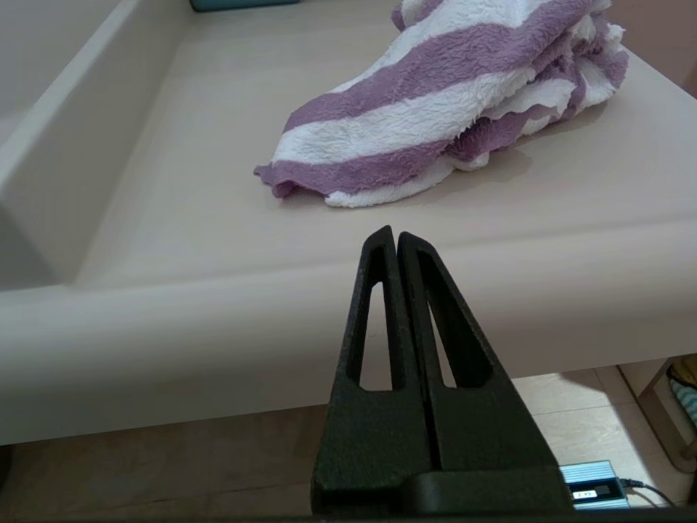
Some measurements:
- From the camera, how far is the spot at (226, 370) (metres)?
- The camera is 0.199 m from the spot at (226, 370).
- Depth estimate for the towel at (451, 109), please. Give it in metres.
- About 0.206 m from the camera.
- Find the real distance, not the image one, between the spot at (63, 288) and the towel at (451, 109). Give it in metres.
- Looks like 0.189 m.
